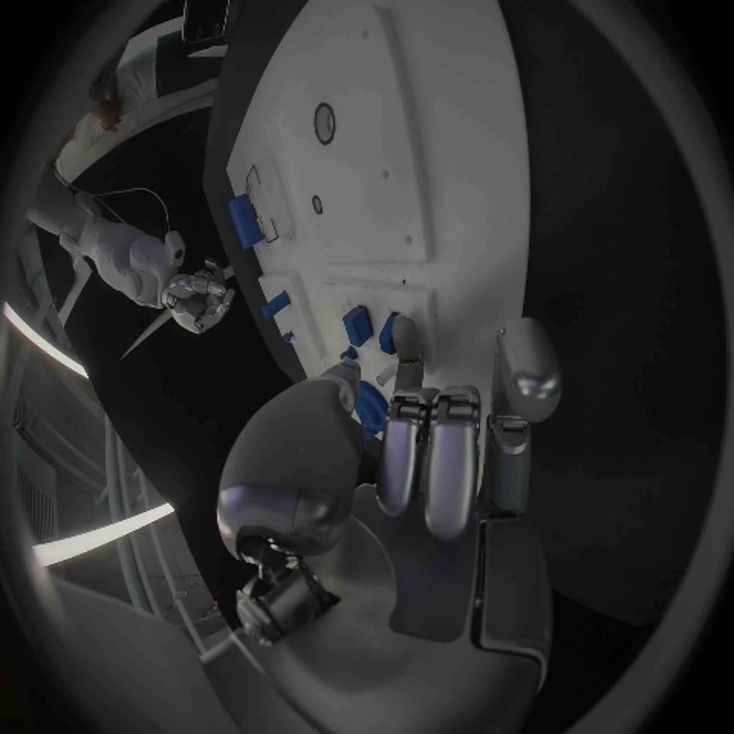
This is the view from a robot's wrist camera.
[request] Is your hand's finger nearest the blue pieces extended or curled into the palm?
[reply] Extended
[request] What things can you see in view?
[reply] A robotic hand, blue pieces, a white board, another robot arm and bright light strips
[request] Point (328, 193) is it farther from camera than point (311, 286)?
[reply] No.
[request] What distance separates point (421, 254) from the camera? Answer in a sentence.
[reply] Point (421, 254) is at a depth of 10.8 centimetres.
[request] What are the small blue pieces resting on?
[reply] The small blue pieces are on a white board.
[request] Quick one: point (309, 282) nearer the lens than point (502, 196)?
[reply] No.
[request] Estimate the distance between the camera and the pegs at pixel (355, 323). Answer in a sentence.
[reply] Relative to the camera, the pegs at pixel (355, 323) sit at a depth of 16.4 centimetres.
